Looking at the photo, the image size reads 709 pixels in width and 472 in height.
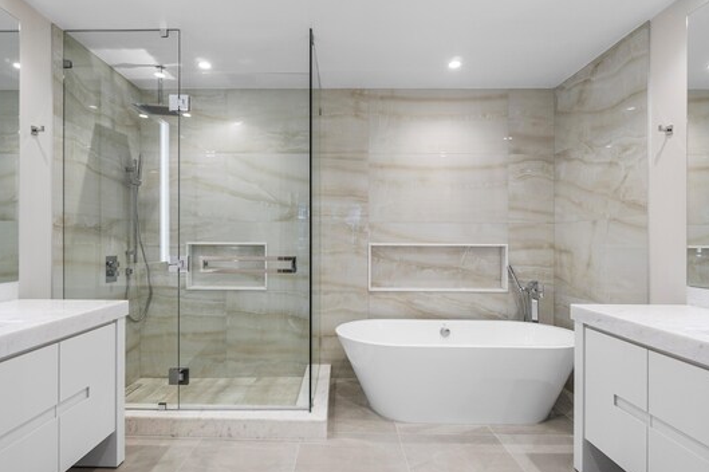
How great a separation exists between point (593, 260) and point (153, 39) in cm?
315

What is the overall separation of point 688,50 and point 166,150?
296 cm

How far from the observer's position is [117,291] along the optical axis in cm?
286

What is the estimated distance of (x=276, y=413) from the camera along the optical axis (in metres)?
2.48

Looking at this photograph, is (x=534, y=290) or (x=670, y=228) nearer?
(x=670, y=228)

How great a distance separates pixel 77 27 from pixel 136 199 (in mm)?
1028

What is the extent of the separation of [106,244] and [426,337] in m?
2.31

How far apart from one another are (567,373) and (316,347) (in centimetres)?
178

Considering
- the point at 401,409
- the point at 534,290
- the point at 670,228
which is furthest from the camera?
the point at 534,290

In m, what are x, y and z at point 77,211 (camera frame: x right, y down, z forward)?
(-1.69, -0.15, 2.73)

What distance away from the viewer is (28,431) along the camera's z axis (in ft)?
4.98

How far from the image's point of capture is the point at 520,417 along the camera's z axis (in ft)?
8.42

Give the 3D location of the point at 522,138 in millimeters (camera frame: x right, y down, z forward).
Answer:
(1363, -784, 3466)

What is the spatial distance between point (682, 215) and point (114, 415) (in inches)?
117

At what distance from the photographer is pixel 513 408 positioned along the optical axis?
2.55 metres

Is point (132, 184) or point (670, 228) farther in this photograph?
point (132, 184)

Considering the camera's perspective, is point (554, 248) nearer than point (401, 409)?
No

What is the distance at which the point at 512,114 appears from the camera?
3.47 metres

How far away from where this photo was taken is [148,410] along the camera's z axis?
2.52m

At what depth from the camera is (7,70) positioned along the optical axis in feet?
7.41

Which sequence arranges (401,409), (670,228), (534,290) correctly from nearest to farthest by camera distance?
1. (670,228)
2. (401,409)
3. (534,290)

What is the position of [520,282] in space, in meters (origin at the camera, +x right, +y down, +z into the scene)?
(1.35, 0.38, 3.43)

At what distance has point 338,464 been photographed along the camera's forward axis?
212cm
